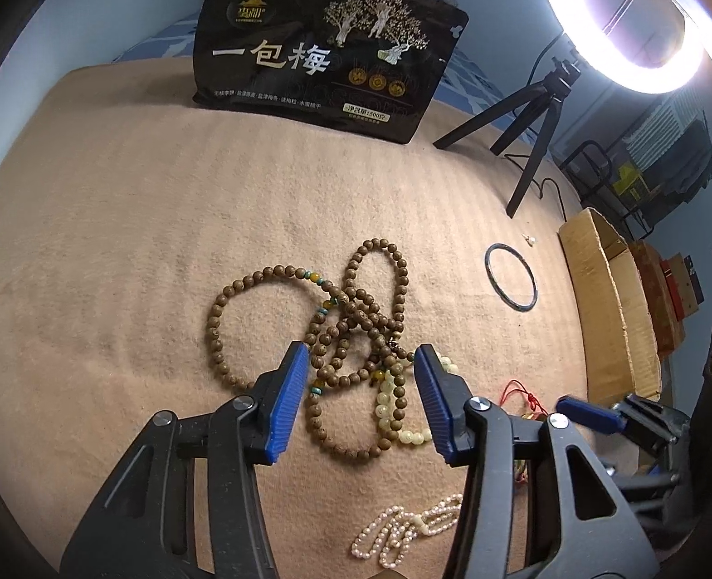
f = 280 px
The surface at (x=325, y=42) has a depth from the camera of 17.6 centimeters.
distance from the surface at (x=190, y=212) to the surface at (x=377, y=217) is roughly 13.8 centimeters
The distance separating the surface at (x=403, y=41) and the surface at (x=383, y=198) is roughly 15.8 centimeters.
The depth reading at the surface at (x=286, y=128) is 22.2 centimeters.
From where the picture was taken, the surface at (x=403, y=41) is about 17.6 centimeters away.
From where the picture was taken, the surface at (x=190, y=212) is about 15.9 centimeters away.
